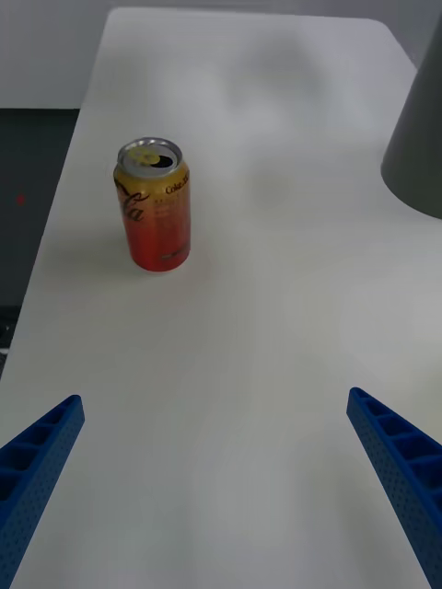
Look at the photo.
[INFO] the gray bin at (419, 155) to the can at (153, 207) straight line: 33.6 centimeters
[INFO] breadth of the can at (153, 207): 6.2 centimeters
[INFO] the can at (153, 207) maximum length: 12.9 centimeters
